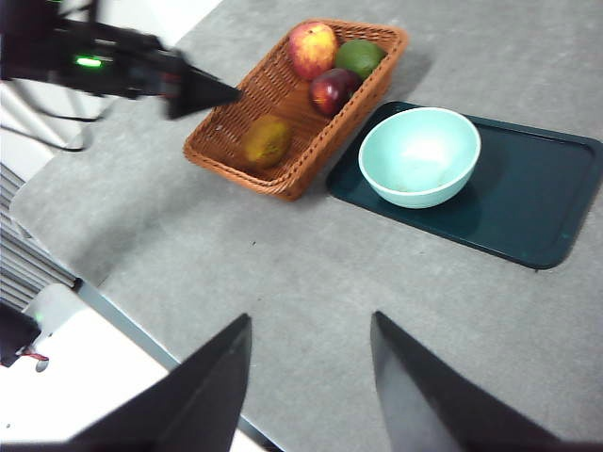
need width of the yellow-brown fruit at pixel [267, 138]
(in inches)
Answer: 2.8 in
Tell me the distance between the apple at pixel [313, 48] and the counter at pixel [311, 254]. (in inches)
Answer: 11.4 in
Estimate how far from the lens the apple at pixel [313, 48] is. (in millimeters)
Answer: 575 mm
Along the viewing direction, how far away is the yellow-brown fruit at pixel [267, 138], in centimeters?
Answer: 52.6 cm
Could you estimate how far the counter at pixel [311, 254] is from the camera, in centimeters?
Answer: 47.3 cm
